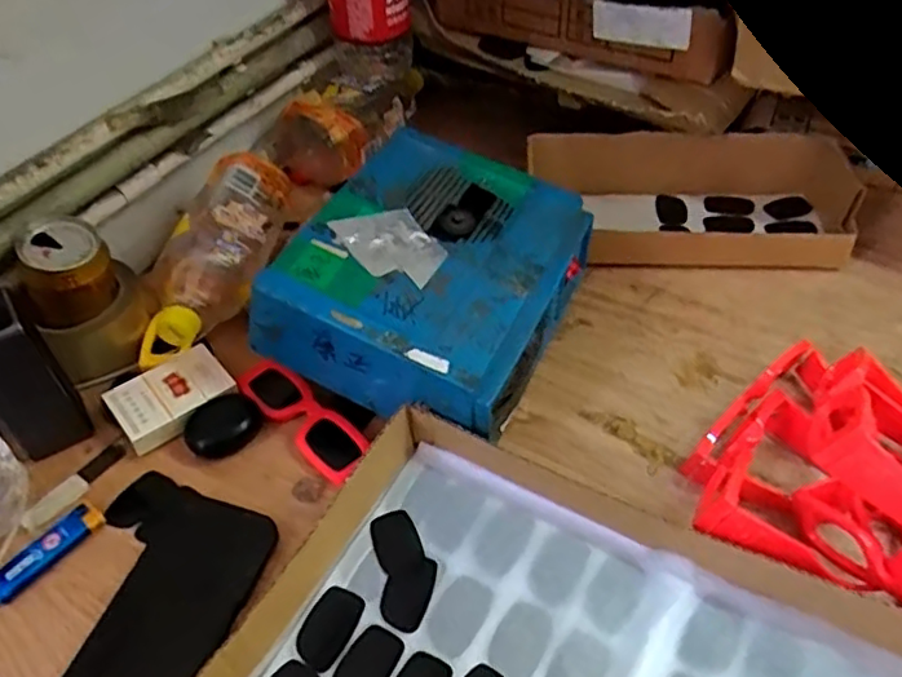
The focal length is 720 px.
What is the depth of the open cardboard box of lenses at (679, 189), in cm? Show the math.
Endpoints: (530, 172), (860, 179)
True size ≈ 32.5 cm
Apparent size = sqrt((860 - 530)^2 + (179 - 172)^2) = 330 px
Distance from the camera = focal length * true size / apparent size = 720 * 32.5 / 330 = 70.9 cm
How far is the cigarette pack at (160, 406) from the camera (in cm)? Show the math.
Endpoints: (119, 426), (224, 368)
True size ≈ 9.6 cm
Apparent size = sqrt((224 - 119)^2 + (426 - 368)^2) = 120 px
Distance from the camera = focal length * true size / apparent size = 720 * 9.6 / 120 = 57.6 cm
